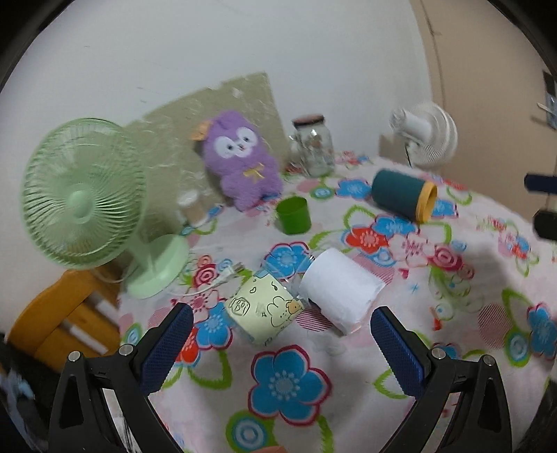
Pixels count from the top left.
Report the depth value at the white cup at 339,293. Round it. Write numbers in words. Eighteen centimetres
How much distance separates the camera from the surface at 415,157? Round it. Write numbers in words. Sixty-five centimetres
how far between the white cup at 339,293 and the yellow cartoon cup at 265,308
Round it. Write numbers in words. Seven centimetres
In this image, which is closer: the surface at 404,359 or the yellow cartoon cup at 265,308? The surface at 404,359
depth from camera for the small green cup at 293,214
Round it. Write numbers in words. Thirty-two centimetres
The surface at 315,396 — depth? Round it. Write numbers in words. Seventeen centimetres
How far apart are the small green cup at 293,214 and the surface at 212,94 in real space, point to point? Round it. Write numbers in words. Thirty-five centimetres
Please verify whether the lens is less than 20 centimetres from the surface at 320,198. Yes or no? No
